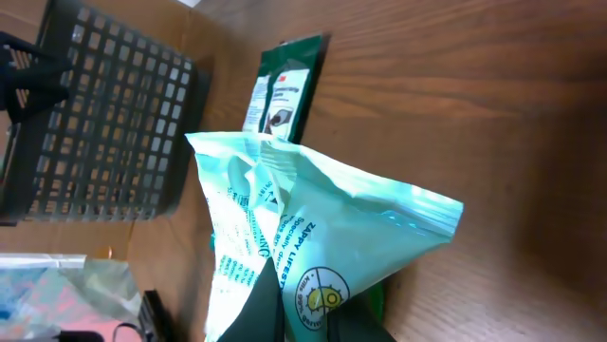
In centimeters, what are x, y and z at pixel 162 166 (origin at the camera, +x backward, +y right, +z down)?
(-61.0, -27.5, -0.6)

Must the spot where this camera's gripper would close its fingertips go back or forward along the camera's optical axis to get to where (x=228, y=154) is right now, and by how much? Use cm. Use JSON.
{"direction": "forward", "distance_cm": 2.8}

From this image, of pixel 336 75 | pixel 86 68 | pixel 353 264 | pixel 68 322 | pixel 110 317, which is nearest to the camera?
pixel 353 264

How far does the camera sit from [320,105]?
338 millimetres

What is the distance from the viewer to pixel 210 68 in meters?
0.664

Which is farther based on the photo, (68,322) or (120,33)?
(68,322)

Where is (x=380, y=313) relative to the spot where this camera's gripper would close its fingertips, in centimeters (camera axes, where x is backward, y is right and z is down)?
(-13.1, 5.9, 7.2)

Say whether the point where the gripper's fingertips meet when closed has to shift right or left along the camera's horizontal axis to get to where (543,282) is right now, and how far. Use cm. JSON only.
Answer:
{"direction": "right", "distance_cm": 12.7}

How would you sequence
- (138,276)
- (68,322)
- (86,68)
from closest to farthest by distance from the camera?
(86,68) → (138,276) → (68,322)

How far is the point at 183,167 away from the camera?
25.21 inches

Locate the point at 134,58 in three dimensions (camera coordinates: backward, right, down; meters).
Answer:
(-0.545, -0.297, -0.198)

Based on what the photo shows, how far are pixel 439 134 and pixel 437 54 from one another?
0.213 ft

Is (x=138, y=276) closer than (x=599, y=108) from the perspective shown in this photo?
No

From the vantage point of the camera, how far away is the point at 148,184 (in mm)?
598

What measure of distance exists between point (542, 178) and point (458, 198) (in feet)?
0.152

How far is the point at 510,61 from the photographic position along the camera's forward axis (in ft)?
0.636

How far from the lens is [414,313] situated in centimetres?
20.9

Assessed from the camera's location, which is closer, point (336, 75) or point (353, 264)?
point (353, 264)

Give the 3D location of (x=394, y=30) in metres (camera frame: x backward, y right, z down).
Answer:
(-0.275, 0.084, -0.125)

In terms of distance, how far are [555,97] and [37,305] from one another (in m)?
1.195

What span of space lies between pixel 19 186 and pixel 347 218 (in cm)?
59.4

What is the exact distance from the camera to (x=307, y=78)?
1.128 ft

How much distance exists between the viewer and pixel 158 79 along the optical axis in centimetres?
57.8

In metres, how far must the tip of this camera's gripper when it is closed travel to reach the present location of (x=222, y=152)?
0.060

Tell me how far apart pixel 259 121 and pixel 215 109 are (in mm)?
210

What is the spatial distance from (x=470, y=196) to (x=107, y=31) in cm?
59.1

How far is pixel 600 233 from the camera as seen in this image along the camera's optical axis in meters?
0.147
